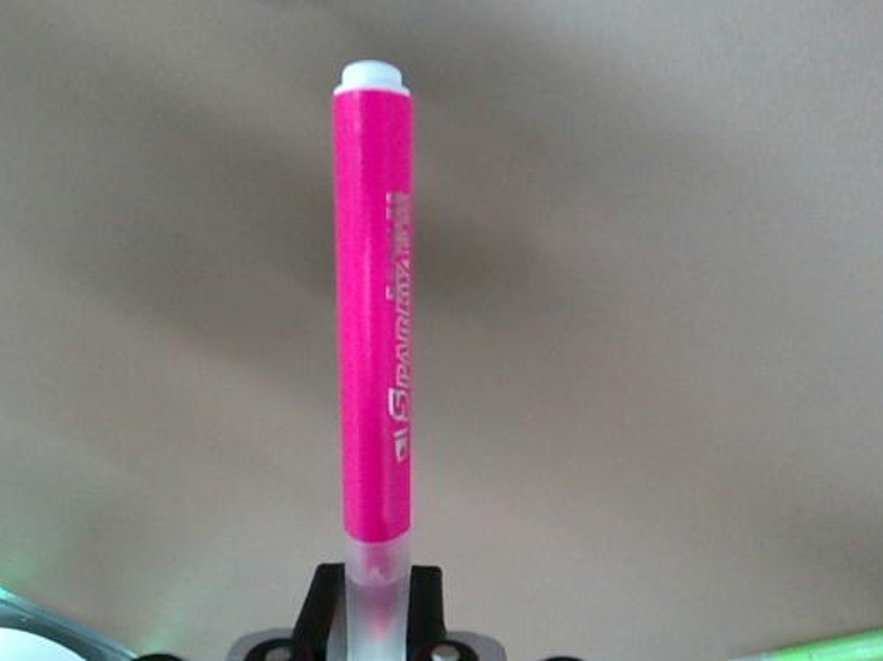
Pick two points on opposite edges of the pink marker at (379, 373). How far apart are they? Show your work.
Actual size ≈ 1.4 cm
Edge pixels: (340, 374), (410, 373)
Size in pixels = sqrt((410 - 340)^2 + (374 - 373)^2) = 70 px
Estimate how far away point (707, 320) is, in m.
0.338
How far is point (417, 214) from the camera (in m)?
0.329
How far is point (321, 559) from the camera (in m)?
0.479
